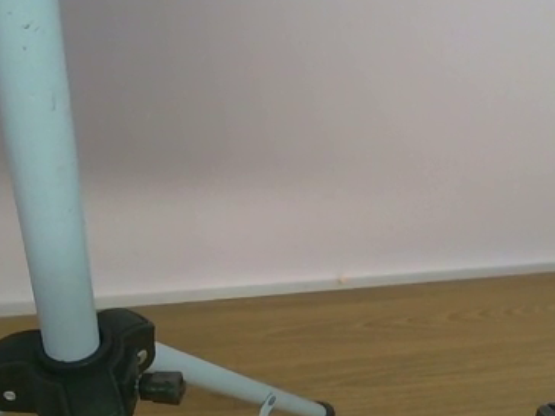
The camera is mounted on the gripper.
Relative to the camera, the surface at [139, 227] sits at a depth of 23.2 in.
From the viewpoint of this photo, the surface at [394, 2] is 20.9 in away.
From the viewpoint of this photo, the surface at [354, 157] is 23.8 in away.
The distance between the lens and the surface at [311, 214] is 24.8 in.
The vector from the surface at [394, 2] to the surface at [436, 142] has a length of 6.1 in.
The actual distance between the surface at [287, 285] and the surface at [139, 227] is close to 6.8 in.
